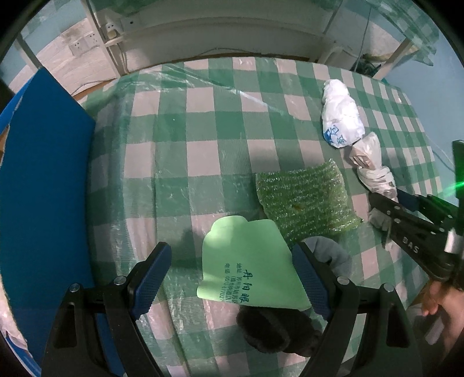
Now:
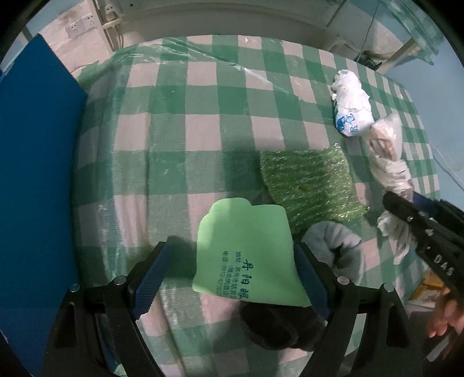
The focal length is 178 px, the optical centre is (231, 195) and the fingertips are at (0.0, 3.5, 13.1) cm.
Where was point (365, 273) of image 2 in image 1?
[363, 282]
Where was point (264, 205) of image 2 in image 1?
[259, 220]
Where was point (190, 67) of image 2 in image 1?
[189, 94]
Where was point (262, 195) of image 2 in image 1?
[258, 215]
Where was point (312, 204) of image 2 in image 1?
[306, 220]
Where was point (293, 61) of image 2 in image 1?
[287, 79]
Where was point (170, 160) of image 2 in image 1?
[174, 185]
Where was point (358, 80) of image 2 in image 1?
[346, 89]
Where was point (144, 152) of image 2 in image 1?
[151, 179]
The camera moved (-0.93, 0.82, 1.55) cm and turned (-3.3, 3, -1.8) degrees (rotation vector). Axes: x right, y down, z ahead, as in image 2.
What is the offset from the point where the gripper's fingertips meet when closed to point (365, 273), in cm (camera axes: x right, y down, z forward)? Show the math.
Match in image 1: (363, 282)
Lens distortion: too large to triangulate
Estimated depth ≈ 14.5 cm
Right of the camera ≈ 15.4 cm
Down from the camera ≈ 9.0 cm
Offset = (right, down, depth) - fingertips = (15.4, 9.0, 14.5) - (0.0, 3.5, 13.1) = (15.4, 5.5, 1.4) cm
If I closed now, would that point be between the fingertips? no
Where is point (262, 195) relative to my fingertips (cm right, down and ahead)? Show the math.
Match in image 1: (258, 215)
Lens distortion: small
Corrected for the turn = (258, 215) rotated by (3.3, -3, 1.8) degrees = (248, 205)
Disparity in x = 248 - 262 = -14 px
Pixels from centre = 248 - 231 = 17 px
Depth = (focal length * move right - pixels from centre * move ahead) / disparity = (178 * (-0.93) - 17 * 1.55) / (-14) = (-165.54 - 26.35) / (-14) = -191.89 / (-14) = 13.7 cm
Right of the camera = (x - centre x) * depth / focal length = (262 - 231) * 13.7 / 178 = 2.4 cm
Down from the camera = (y - centre y) * depth / focal length = (195 - 195) * 13.7 / 178 = 0.0 cm
Offset = (right, down, depth) - fingertips = (2.4, 0.0, 13.7) - (0.0, 3.5, 13.1) = (2.4, -3.5, 0.6) cm
If I closed now, would that point be between the fingertips? no
